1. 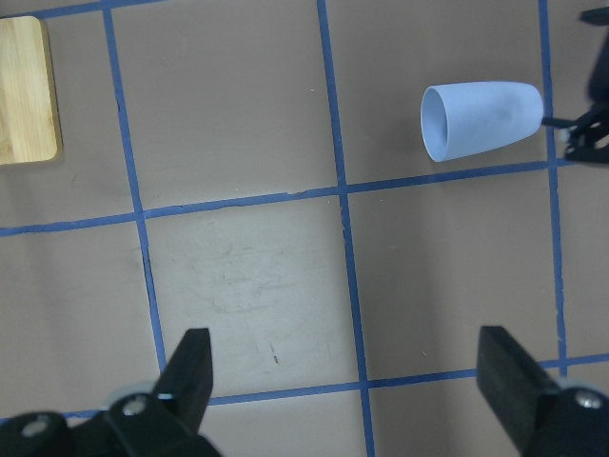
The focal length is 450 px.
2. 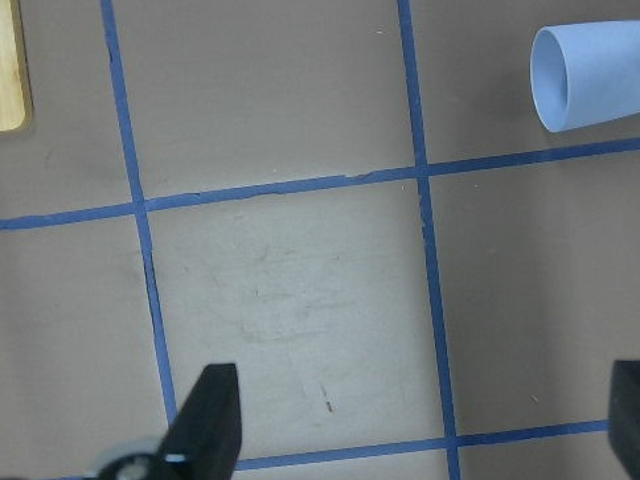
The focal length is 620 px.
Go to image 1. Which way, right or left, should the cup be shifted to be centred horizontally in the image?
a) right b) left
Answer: b
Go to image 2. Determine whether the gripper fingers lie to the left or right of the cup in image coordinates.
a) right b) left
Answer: b
